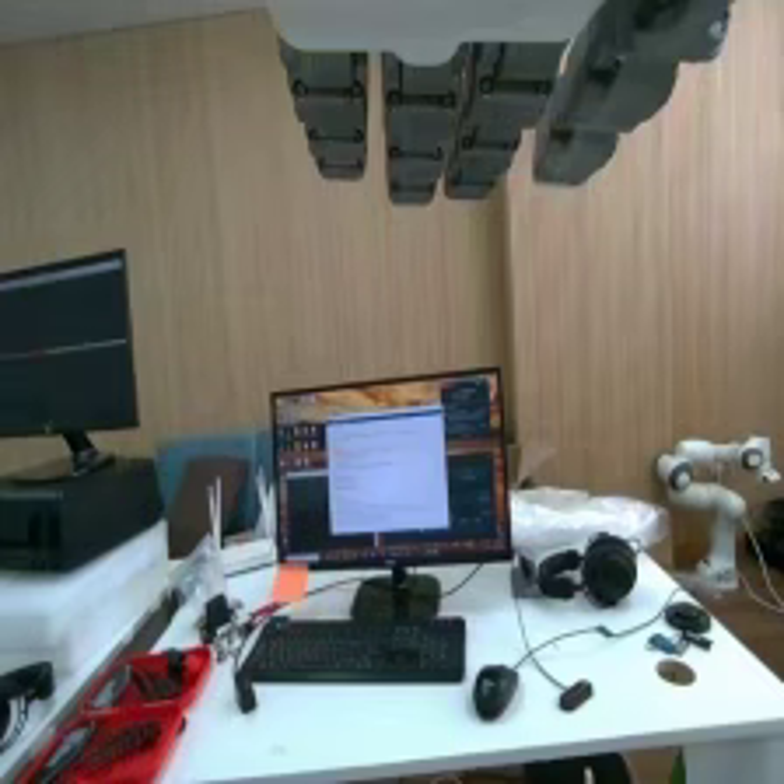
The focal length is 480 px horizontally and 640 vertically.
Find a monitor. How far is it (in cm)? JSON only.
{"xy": [407, 470], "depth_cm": 106.0}
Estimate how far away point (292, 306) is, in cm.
263.2
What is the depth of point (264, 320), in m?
2.638
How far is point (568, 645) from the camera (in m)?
0.900
